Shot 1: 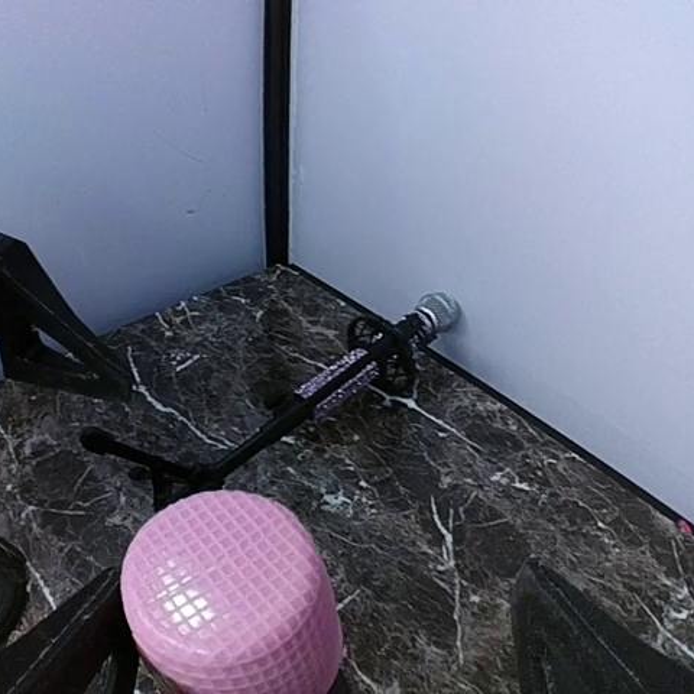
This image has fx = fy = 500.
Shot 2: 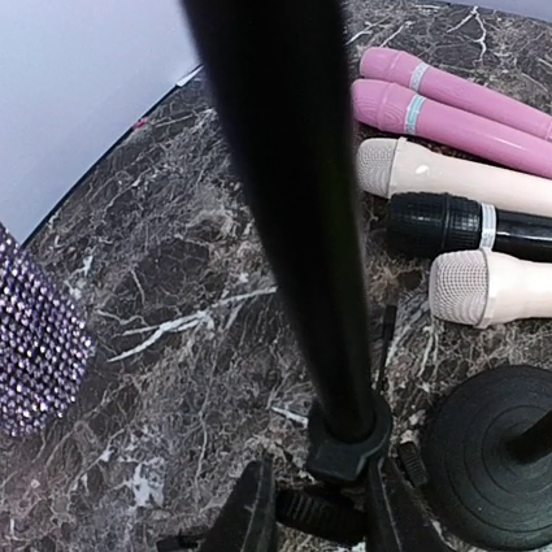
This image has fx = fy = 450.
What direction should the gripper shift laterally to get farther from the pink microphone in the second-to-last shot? Right.
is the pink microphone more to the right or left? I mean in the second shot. Right.
